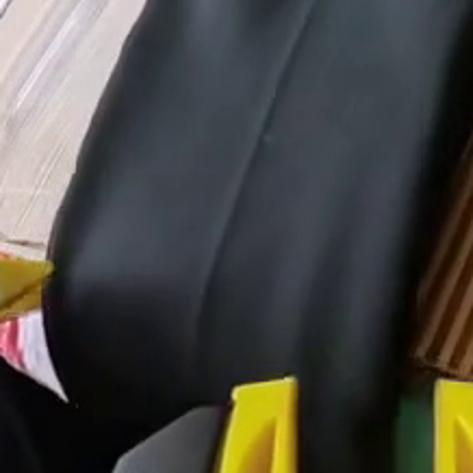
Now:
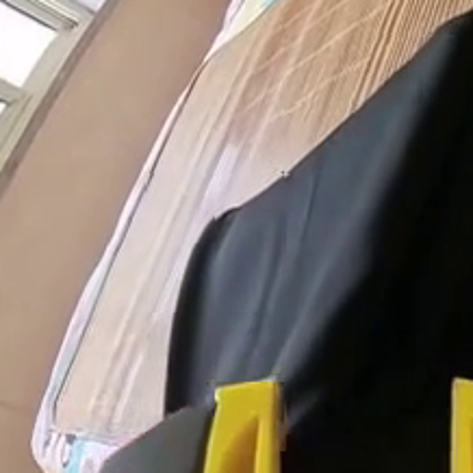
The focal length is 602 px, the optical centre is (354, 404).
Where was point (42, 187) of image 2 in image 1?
out of view
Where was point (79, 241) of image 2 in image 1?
out of view
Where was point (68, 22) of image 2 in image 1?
out of view
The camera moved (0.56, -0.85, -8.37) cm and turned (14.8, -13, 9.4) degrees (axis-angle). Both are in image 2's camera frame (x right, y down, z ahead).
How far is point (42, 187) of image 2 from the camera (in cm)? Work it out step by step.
Same point in image 1: out of view, so can't triangulate
Depth ≈ 142.8 cm
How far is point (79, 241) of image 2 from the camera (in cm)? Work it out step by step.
Same point in image 1: out of view, so can't triangulate
Depth ≈ 147.5 cm
